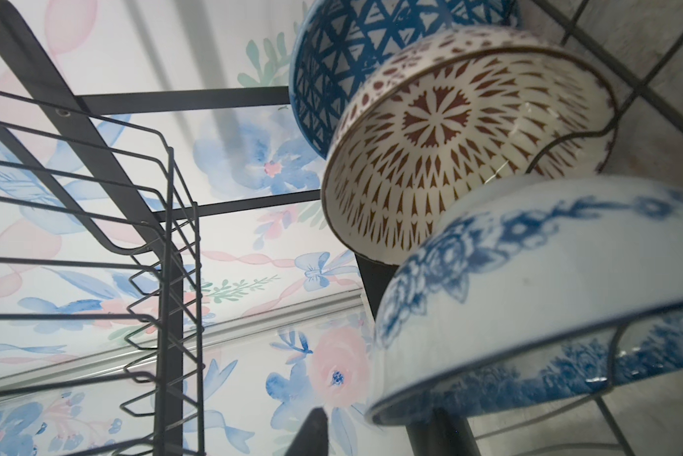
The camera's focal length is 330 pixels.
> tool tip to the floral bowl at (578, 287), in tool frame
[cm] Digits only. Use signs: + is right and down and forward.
[3.4, -5.6, -1.6]
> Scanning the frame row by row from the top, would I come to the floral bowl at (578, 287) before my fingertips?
yes
